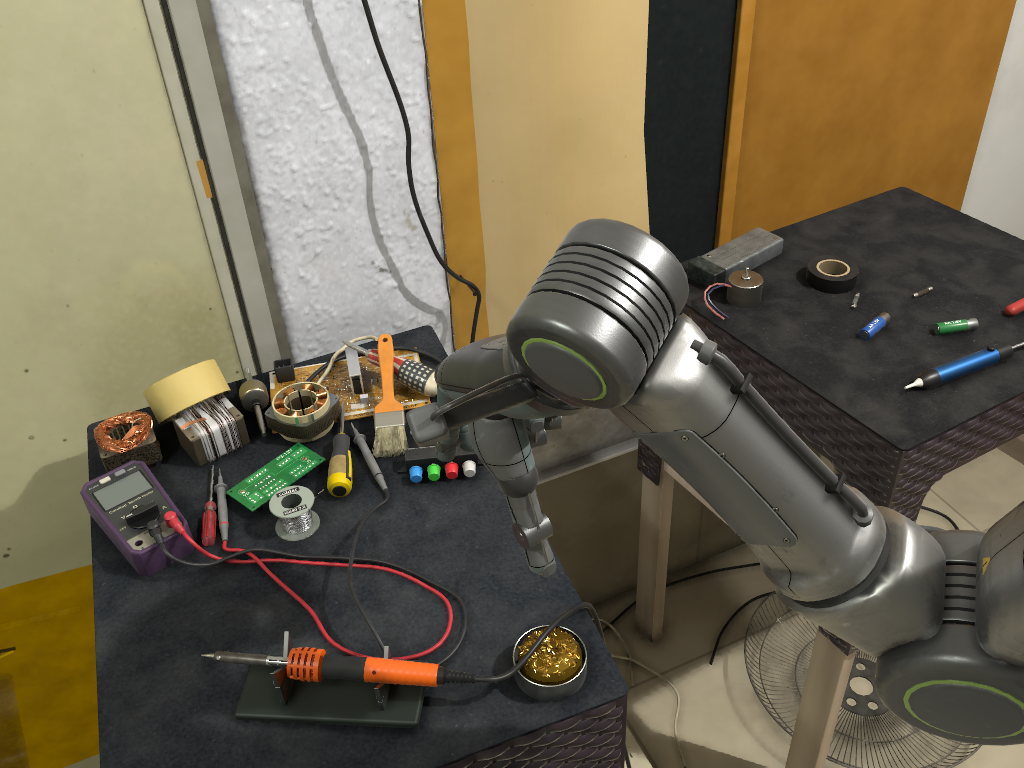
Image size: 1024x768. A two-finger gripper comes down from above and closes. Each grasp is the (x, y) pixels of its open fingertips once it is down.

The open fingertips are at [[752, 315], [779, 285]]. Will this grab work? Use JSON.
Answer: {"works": false, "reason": "slips"}

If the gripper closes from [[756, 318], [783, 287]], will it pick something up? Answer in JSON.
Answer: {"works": false, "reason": "misses"}

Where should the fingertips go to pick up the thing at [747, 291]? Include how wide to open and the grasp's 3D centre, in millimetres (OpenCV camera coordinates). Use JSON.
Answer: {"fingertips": [[718, 292], [768, 296]], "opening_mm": 62, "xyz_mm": [288, -111, 1218]}

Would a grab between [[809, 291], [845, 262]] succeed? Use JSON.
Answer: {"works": true}

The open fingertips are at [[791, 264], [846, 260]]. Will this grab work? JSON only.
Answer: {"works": false, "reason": "slips"}

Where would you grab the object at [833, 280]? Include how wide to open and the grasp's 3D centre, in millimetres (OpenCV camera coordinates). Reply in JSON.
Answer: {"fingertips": [[798, 273], [864, 282]], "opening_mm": 82, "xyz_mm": [406, -135, 1246]}

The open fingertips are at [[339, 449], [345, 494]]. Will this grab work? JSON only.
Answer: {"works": false, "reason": "too_narrow"}

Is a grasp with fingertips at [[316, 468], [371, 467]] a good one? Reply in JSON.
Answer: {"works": true}

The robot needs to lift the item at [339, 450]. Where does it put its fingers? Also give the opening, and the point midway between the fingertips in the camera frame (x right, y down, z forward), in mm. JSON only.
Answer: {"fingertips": [[321, 471], [364, 467]], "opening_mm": 44, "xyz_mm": [-173, 88, 1004]}

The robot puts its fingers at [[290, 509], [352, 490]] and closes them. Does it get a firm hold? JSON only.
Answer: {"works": false, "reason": "finger_hits_object"}

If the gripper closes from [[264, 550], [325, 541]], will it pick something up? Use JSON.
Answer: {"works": false, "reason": "slips"}

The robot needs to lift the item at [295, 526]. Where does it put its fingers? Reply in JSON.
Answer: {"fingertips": [[263, 528], [328, 510]]}

